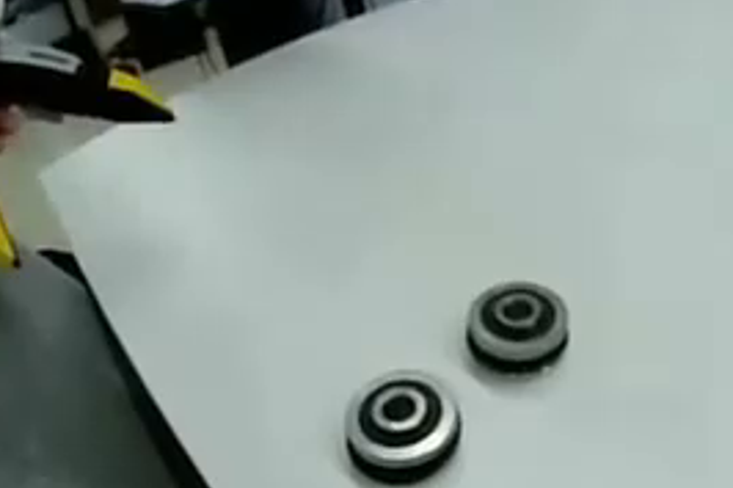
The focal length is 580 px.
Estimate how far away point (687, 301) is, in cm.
24.4
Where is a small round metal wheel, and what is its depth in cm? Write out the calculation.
Location: (400, 428)
Opposite edges: (345, 428), (458, 428)
Size in the image = 458 - 345 = 113 px
Real size ≈ 4.1 cm
Distance from the camera = focal length * real size / size in the image = 580 * 4.1 / 113 = 21.0 cm
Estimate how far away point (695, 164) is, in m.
0.325
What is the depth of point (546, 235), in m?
0.298
